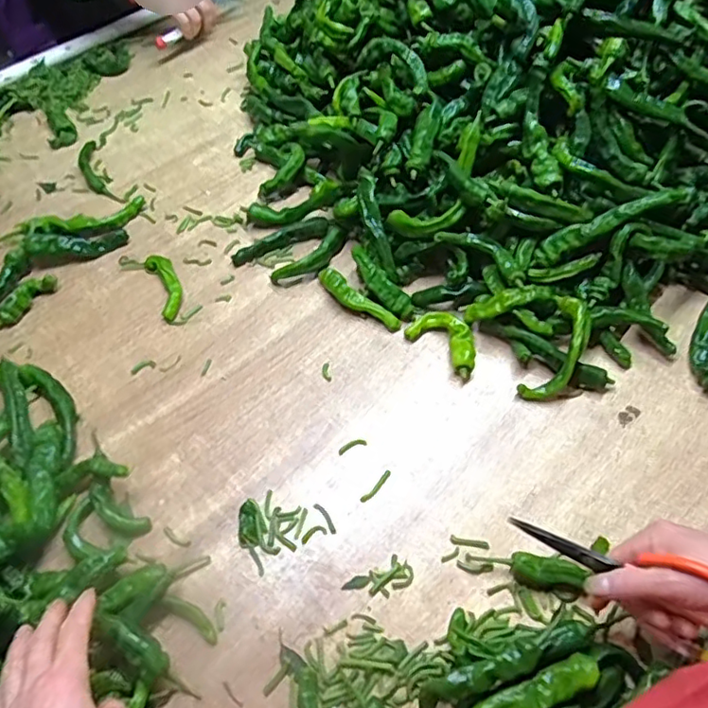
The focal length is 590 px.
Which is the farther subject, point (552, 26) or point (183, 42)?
point (183, 42)

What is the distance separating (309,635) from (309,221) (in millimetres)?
481

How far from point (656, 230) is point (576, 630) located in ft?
1.364

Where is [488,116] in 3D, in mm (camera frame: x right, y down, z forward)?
(155, -272, 682)

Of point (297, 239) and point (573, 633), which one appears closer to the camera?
point (573, 633)

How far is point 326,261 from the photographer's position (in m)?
0.725

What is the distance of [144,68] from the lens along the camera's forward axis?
0.996 meters

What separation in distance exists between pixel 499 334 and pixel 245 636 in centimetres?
39.5

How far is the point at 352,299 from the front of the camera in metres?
0.681

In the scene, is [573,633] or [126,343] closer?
[573,633]

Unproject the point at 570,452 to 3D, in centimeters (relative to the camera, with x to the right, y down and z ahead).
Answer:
(21.6, 9.9, 59.3)

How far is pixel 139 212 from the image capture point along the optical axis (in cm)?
79.8

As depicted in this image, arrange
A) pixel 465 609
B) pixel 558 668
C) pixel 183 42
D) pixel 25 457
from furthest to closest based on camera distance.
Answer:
pixel 183 42 → pixel 25 457 → pixel 465 609 → pixel 558 668

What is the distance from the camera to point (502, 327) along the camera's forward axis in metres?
0.651

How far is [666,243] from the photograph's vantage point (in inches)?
24.22

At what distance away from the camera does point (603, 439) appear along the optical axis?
0.597 meters

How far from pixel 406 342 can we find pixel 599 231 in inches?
9.41

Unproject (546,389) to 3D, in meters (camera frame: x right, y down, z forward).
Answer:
(0.200, 0.037, 0.617)

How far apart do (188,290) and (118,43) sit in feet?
1.926

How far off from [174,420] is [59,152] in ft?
1.701

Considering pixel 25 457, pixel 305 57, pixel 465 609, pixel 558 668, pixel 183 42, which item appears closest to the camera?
pixel 558 668

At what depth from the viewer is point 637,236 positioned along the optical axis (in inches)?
24.61

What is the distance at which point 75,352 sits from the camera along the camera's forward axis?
685mm
